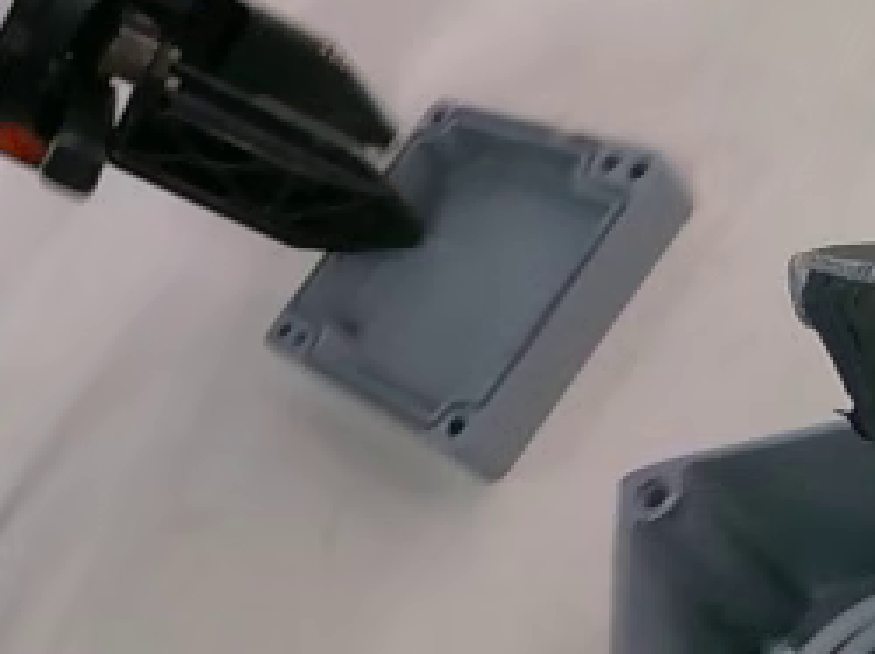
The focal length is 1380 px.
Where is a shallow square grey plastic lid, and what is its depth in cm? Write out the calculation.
Position in the image: (467, 330)
Endpoints: (385, 408), (578, 133)
Apparent size = √((578 - 385)² + (408 - 133)²) = 336 px
Physical size ≈ 7.2 cm
Depth = focal length · physical size / apparent size = 1380 · 7.2 / 336 = 29.6 cm
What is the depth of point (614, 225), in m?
0.272
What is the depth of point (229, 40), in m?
0.307
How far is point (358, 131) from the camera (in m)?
0.327
